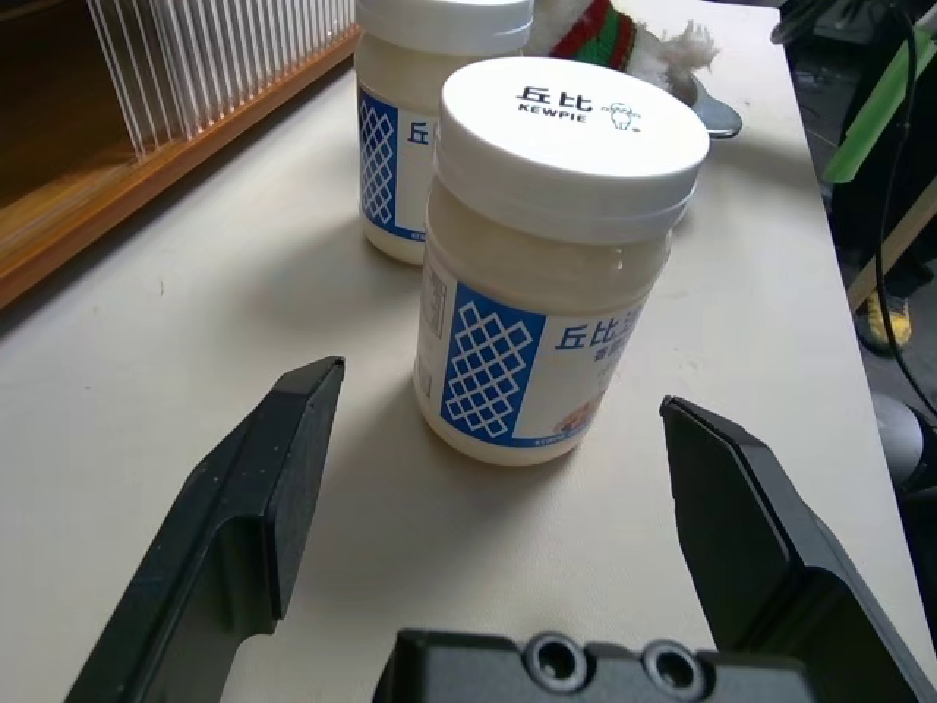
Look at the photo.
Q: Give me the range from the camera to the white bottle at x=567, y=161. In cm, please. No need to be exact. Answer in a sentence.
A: The white bottle at x=567, y=161 is at a depth of 12cm.
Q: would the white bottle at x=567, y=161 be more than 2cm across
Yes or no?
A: Yes
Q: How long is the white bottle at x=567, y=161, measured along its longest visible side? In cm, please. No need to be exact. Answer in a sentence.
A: The longest side of the white bottle at x=567, y=161 is approximately 11cm.
